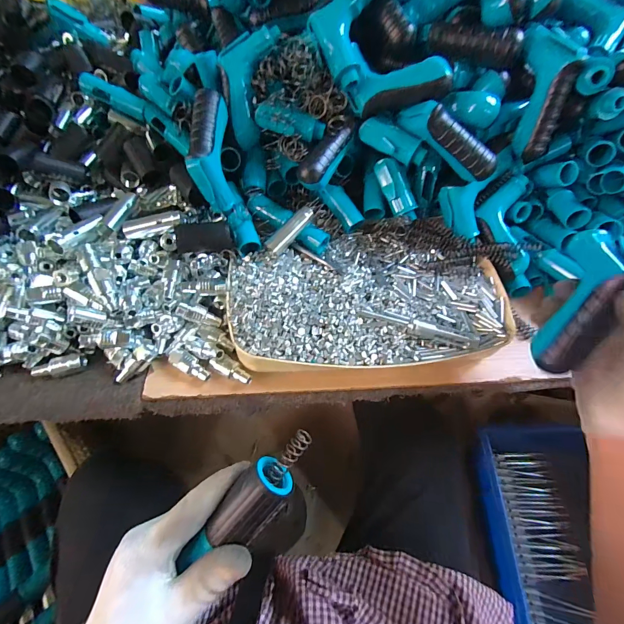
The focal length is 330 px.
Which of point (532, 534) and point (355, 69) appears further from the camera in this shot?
point (532, 534)

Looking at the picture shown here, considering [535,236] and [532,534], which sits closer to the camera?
[535,236]

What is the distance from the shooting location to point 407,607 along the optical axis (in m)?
0.38

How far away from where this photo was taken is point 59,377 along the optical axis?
0.38 metres

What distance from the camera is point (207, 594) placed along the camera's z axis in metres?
0.21

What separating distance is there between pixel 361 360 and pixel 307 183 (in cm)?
22.9

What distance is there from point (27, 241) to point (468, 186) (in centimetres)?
57.1

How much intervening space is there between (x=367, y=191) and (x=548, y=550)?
0.64 metres

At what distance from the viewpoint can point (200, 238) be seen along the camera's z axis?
0.39 metres

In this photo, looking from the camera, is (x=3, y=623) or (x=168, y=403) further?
(x=3, y=623)

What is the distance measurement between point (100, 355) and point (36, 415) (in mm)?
85

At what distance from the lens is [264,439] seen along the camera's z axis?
91.5 centimetres

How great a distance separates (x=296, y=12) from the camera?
1.485 feet

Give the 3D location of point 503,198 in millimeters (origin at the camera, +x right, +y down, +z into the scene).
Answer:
(264, -156, 458)

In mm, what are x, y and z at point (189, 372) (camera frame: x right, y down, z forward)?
(-136, 68, 371)

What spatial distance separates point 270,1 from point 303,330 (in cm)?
44.2

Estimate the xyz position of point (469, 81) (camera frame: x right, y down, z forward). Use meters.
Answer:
(0.197, -0.288, 0.416)

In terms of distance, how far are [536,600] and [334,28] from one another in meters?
0.84

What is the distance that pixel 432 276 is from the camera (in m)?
0.42

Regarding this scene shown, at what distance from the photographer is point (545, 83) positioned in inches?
15.19

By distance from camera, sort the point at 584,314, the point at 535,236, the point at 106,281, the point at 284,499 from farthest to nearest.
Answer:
the point at 535,236 > the point at 106,281 > the point at 584,314 > the point at 284,499

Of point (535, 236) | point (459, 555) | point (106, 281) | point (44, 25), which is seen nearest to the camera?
point (106, 281)

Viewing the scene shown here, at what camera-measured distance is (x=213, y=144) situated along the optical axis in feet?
1.29
